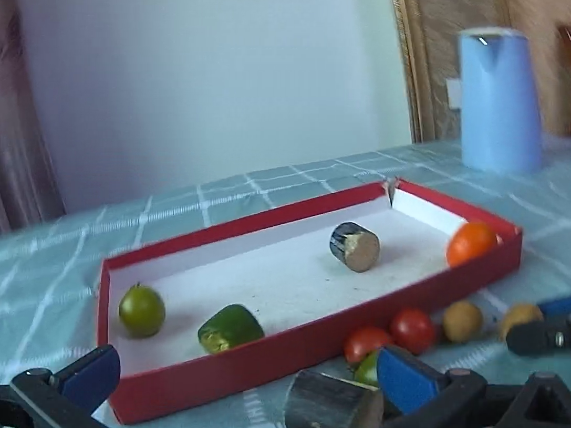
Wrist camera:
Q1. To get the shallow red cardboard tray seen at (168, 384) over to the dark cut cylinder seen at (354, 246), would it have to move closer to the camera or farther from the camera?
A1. Farther

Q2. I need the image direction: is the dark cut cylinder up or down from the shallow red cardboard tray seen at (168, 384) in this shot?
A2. Up

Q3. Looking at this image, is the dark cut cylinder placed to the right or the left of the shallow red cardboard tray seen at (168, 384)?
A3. Right

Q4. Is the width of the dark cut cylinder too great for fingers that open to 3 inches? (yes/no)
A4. No

